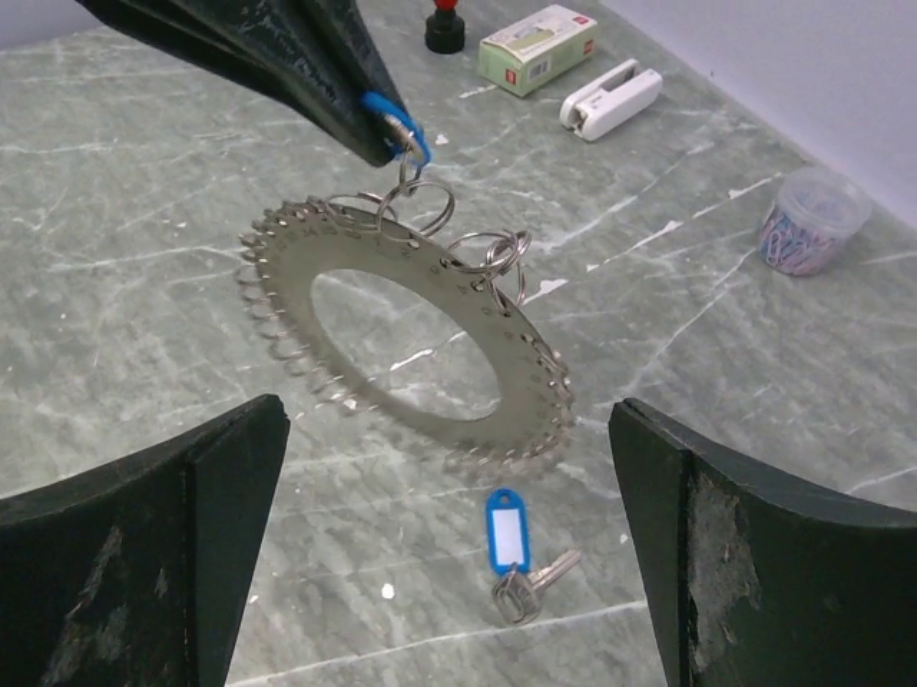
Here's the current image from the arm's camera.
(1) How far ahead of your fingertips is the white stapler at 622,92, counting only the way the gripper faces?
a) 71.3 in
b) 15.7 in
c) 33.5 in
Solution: b
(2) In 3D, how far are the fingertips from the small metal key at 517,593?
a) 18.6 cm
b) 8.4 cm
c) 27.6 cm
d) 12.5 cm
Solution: a
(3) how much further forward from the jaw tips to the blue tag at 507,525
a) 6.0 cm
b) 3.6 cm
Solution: b
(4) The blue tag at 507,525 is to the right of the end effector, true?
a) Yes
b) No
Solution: a
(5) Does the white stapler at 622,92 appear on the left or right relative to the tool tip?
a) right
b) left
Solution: a
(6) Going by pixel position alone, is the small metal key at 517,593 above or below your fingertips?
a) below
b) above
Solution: a
